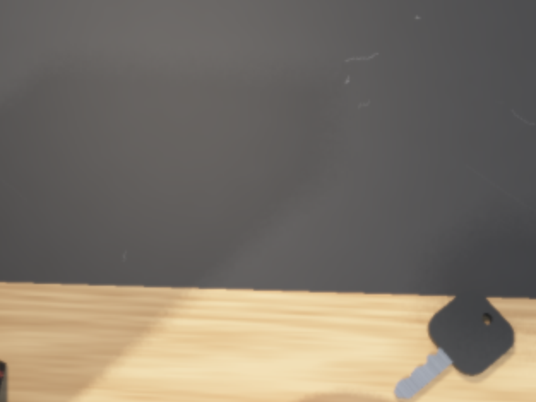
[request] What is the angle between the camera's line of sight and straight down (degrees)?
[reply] 25
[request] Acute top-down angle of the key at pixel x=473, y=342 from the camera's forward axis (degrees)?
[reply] 57
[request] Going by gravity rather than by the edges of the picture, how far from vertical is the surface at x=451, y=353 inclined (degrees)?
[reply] 86
